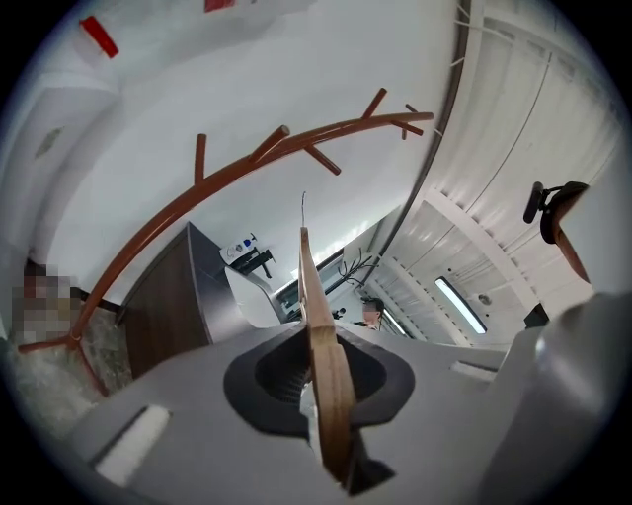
**Question:** Has the spot at pixel (214,214) got more than 90 cm of space between it and the camera?
**Answer:** No

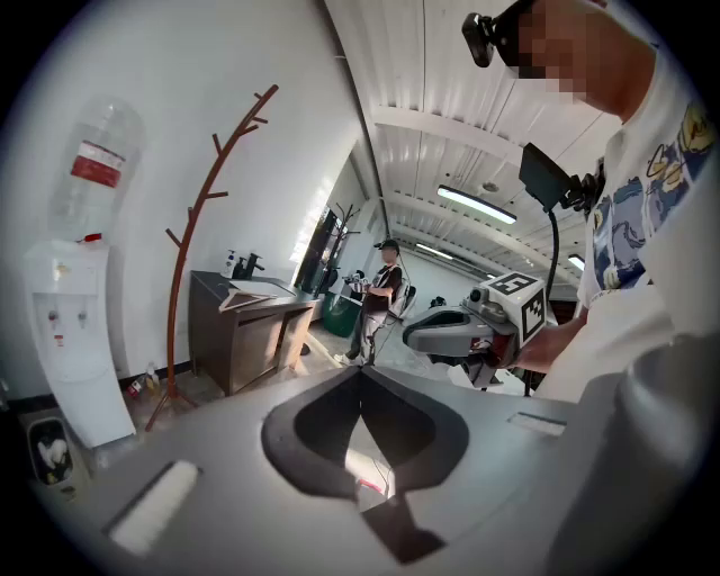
**Question:** Has the spot at pixel (495,353) got more than 7 cm of space between it and the camera?
**Answer:** Yes

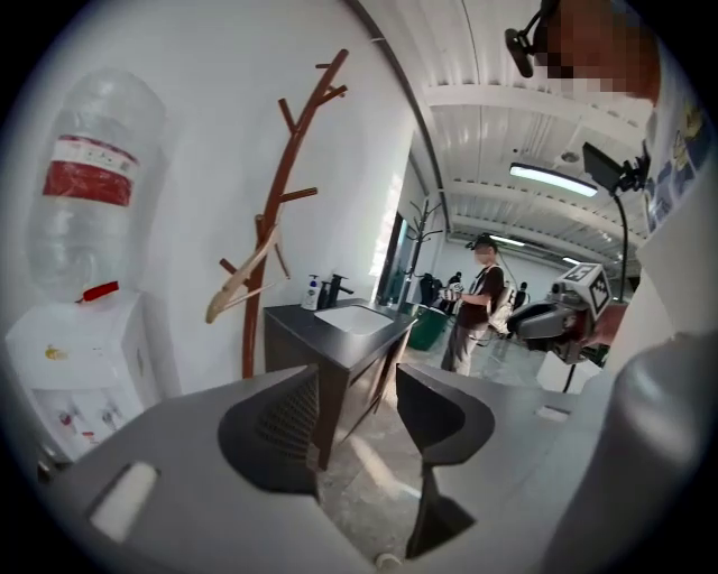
**Question:** Has the spot at pixel (365,419) got more than 60 cm of space between it and the camera?
**Answer:** Yes

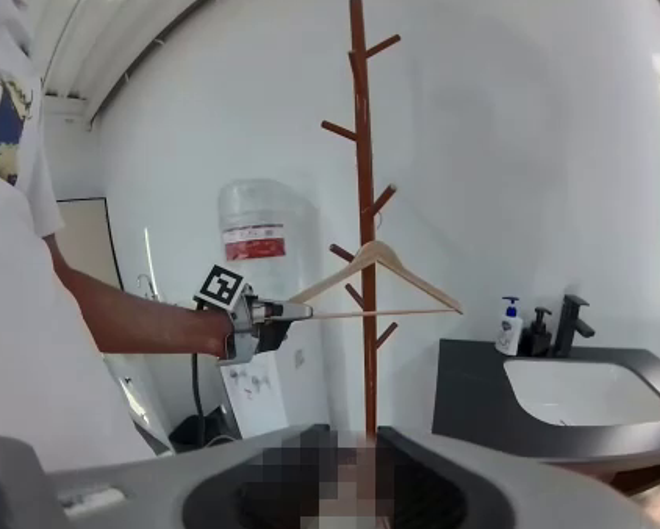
**Question:** Has the spot at pixel (204,396) got more than 200 cm of space between it and the camera?
**Answer:** No

